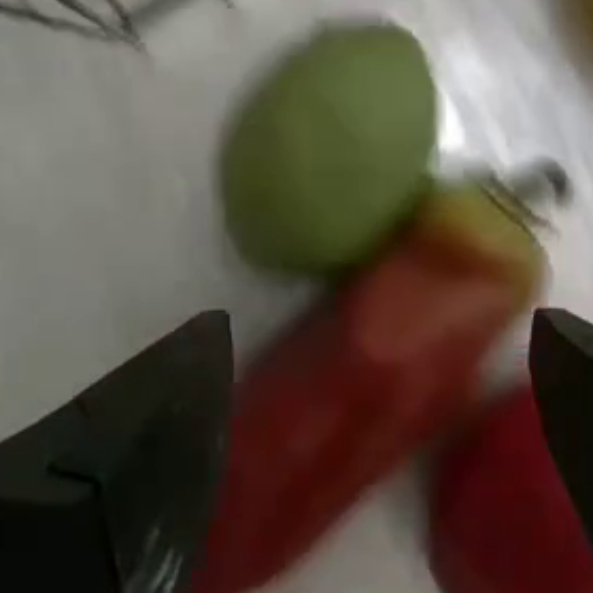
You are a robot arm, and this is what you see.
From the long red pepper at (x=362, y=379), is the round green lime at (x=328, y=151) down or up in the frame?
up

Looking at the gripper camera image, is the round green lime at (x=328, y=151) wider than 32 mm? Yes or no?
yes

